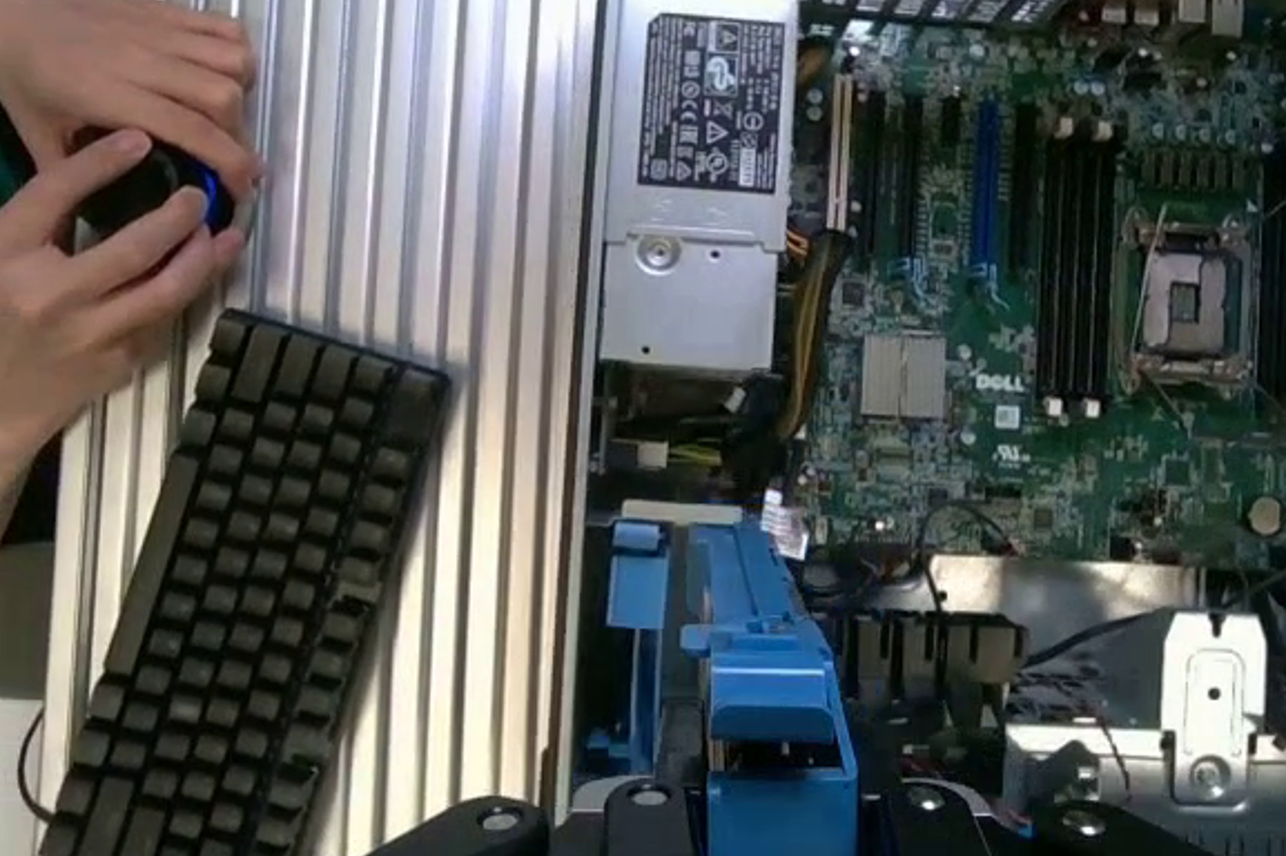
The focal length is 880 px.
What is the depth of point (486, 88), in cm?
48.5
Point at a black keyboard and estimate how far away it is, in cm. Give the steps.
Position in the image: (230, 600)
Endpoints: (123, 605), (351, 682)
Apparent size = sqrt((351 - 123)^2 + (682 - 605)^2) = 241 px
Physical size: about 12.0 cm
Depth = focal length * physical size / apparent size = 880 * 12.0 / 241 = 43.8 cm
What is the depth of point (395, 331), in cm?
47.9
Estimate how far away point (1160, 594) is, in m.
0.484
